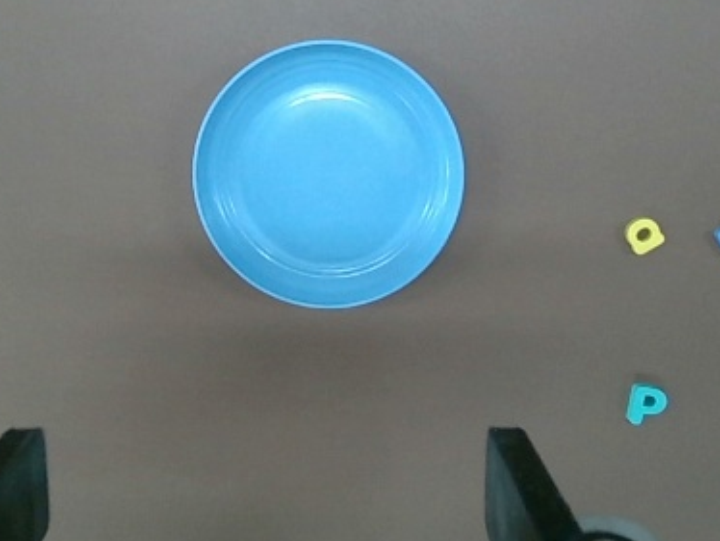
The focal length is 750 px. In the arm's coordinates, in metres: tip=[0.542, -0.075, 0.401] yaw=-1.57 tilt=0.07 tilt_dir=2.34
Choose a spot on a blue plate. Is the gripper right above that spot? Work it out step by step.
Blue plate: pixel (330, 158)
Spot straight below the gripper: (330, 171)
Offset right in the image ≈ 0.000 m
Offset up in the image ≈ 0.009 m
Image right, in the arm's axes = (cos(yaw), sin(yaw)) = (cos(-1.57), sin(-1.57)) = (0.001, -1.000)
Image up, in the arm's axes = (-sin(yaw), cos(yaw)) = (1.000, 0.001)
Move = offset right × image right + offset up × image up = 0.000 × (0.001, -1.000) + 0.009 × (1.000, 0.001) = (0.009, 0.000) m
New position = tip + move = (0.542, -0.075) + (0.009, 0.000) = (0.551, -0.075) m
Length of the move = √(0.009² + 0.000²) = 0.009 m
Lined up (within 0.02 m)? 0.009 < 0.02, so yes
